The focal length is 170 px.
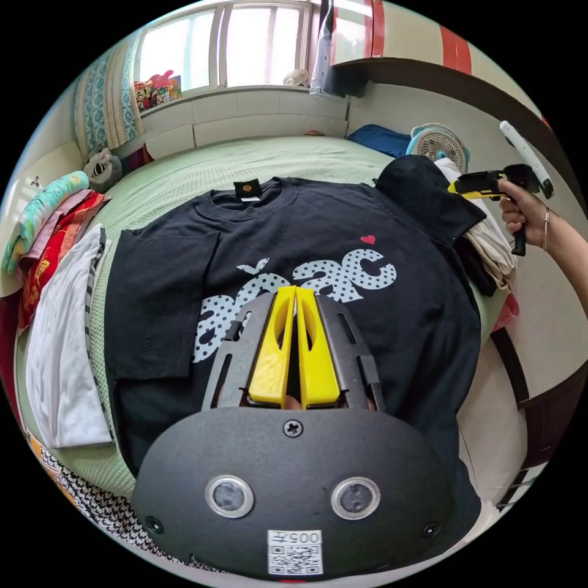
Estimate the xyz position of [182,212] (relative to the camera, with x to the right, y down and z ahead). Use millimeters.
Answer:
(-233, -170, 278)

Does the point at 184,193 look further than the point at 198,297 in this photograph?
Yes

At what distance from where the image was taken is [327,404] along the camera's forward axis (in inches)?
2.42

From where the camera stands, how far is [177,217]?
27.2cm

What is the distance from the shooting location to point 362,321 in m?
0.18

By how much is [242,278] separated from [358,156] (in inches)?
34.28

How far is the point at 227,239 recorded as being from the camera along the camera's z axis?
0.24 m

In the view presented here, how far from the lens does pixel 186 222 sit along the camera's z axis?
26.2 centimetres

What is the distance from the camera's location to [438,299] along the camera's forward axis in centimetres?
19.9

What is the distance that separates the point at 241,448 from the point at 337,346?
0.06m

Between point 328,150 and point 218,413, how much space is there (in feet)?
3.35

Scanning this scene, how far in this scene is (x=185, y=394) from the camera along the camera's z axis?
5.29 inches

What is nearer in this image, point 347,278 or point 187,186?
point 347,278

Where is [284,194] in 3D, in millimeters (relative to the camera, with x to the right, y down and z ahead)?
(-28, -215, 325)

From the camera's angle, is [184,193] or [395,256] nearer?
[395,256]

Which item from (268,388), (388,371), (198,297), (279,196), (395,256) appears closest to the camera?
(268,388)

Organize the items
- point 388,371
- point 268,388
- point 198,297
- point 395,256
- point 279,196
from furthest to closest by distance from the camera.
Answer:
point 279,196
point 395,256
point 198,297
point 388,371
point 268,388

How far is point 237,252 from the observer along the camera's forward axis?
0.755 feet

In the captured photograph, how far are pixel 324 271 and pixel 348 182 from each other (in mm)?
336

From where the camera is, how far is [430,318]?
0.18 meters

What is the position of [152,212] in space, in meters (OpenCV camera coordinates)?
(-0.342, -0.197, 0.289)

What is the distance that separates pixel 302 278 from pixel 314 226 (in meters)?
0.11

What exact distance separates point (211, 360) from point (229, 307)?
0.06 meters
